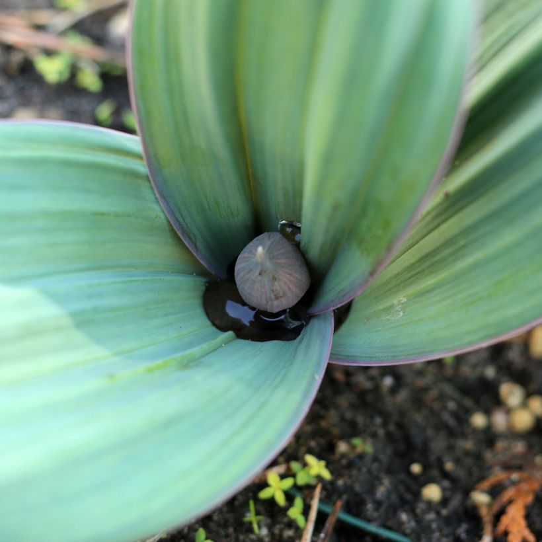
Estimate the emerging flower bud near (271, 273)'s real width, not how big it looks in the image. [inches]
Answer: 0.8
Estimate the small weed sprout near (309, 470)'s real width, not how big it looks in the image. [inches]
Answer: 0.5
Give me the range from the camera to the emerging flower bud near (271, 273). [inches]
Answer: 10.7
